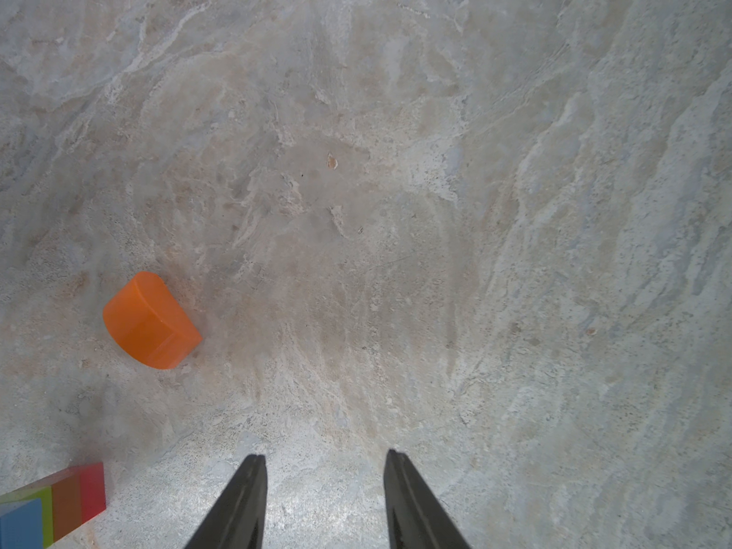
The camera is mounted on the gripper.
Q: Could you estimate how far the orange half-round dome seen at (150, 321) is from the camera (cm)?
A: 18.1 cm, roughly.
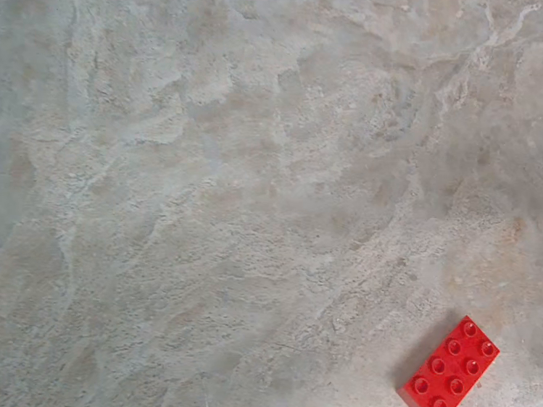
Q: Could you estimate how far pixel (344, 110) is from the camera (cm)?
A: 37.3 cm, roughly.
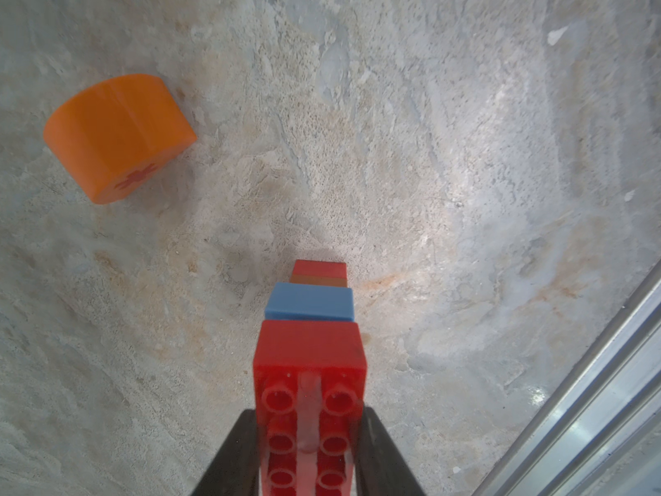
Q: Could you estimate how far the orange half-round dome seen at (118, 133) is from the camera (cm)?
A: 11.2 cm, roughly.
